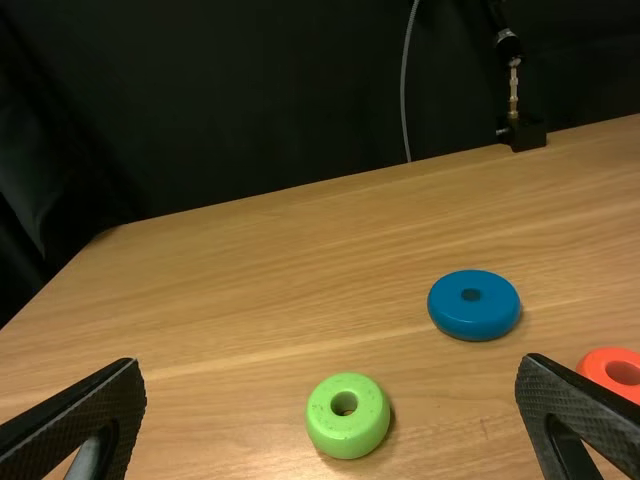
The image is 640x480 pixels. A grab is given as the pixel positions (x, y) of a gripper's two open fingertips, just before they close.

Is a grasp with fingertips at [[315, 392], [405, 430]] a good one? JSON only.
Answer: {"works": true}

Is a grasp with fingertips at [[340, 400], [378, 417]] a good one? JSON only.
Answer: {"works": false, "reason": "too_narrow"}

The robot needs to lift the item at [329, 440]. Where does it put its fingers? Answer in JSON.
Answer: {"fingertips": [[292, 440], [406, 403]]}

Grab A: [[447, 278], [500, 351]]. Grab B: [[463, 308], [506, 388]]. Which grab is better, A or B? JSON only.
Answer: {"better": "A", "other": "finger_hits_object"}

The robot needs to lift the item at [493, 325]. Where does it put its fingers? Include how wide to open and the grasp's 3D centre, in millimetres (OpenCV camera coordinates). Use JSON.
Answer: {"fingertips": [[414, 309], [535, 311]], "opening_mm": 88, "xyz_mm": [115, 56, 300]}

